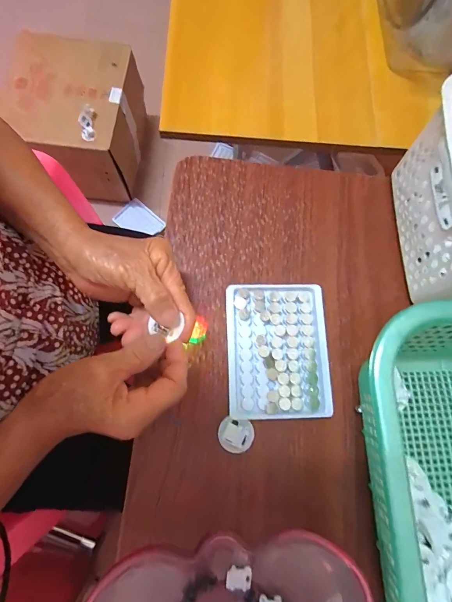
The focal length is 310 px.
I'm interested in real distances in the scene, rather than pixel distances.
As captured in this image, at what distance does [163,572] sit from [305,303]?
0.267 metres

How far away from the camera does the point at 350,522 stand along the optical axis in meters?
0.281

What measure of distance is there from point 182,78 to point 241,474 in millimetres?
1725

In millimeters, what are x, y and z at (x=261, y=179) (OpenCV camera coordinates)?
(43, -146, 373)

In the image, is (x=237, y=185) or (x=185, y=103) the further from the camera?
(x=185, y=103)

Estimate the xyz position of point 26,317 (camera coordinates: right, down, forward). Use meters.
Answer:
(-0.186, 0.015, 0.290)

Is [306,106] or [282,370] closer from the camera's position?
[282,370]

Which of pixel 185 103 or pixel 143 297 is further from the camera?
pixel 185 103

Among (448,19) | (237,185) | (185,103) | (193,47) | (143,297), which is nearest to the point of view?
(143,297)

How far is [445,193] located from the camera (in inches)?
10.37

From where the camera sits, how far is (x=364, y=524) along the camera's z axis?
0.922 ft

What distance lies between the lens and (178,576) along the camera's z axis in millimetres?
258

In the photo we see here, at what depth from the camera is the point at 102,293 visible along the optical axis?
27.9 centimetres

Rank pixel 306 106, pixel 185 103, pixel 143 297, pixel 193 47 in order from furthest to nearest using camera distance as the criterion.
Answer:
pixel 185 103, pixel 193 47, pixel 306 106, pixel 143 297

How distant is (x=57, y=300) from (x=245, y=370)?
0.678 ft

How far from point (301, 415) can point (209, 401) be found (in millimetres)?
90

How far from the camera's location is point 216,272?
0.336 meters

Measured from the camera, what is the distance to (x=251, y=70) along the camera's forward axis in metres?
1.251

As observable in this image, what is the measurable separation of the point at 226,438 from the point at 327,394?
104 mm

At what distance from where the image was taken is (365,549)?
272 millimetres

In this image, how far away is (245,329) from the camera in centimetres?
31.3

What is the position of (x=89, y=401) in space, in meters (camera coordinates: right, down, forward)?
(-0.092, 0.068, 0.210)

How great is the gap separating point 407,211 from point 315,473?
286mm
